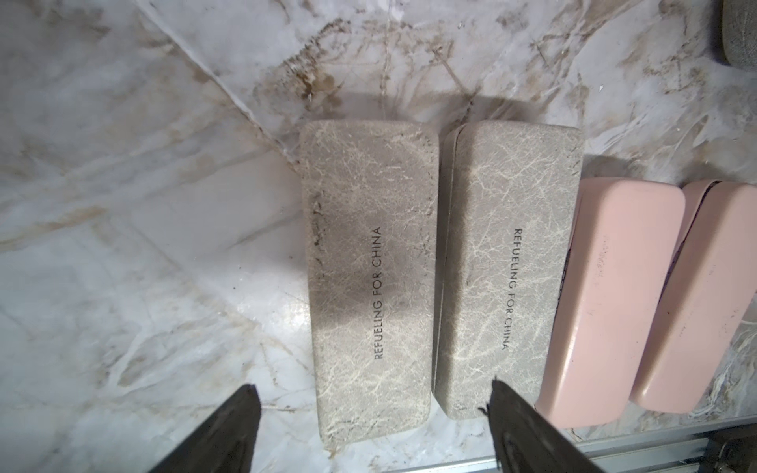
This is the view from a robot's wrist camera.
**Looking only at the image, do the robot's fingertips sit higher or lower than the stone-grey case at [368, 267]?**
lower

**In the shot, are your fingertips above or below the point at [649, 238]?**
below

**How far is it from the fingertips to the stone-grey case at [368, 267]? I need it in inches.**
2.1 inches

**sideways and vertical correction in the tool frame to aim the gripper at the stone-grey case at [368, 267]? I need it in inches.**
left: 0.1 inches, up: 0.8 inches

